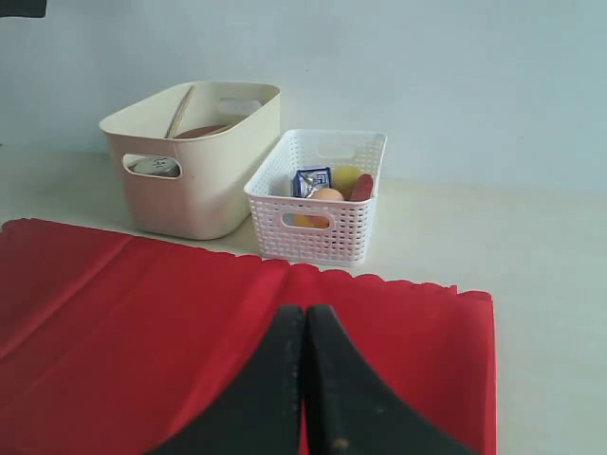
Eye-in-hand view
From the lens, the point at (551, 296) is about 48.0 cm away.
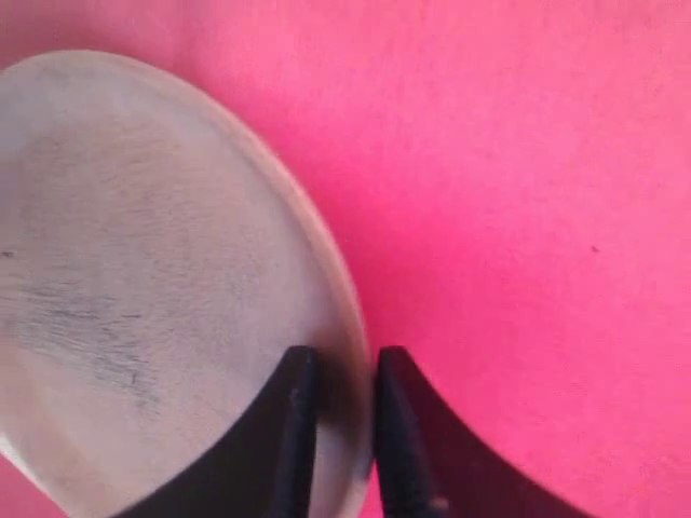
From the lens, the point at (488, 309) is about 12.0 cm away.
